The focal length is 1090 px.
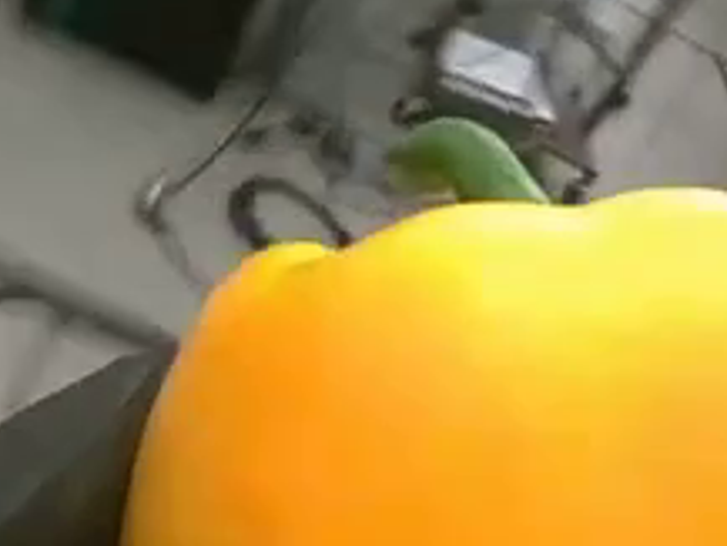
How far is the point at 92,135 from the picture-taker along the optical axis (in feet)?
7.314

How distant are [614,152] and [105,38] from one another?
1.652 meters

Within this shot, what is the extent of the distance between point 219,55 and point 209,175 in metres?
0.303

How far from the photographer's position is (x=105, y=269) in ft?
6.345

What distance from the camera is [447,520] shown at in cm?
7.3

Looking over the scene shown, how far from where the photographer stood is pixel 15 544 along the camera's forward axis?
76 mm

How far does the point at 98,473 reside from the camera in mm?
88

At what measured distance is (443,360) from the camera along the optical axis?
0.252 ft

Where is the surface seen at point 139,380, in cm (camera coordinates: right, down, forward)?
(-2.0, 1.0, 10.1)

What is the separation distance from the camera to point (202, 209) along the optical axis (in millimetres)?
2209

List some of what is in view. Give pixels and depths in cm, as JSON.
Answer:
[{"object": "yellow pepper", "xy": [531, 494], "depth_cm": 7.3}]

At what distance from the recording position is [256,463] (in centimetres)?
7.8

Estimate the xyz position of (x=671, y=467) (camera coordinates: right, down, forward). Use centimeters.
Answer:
(2.1, 1.3, 7.4)

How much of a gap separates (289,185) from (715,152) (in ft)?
6.655

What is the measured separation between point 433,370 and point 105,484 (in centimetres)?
3.0
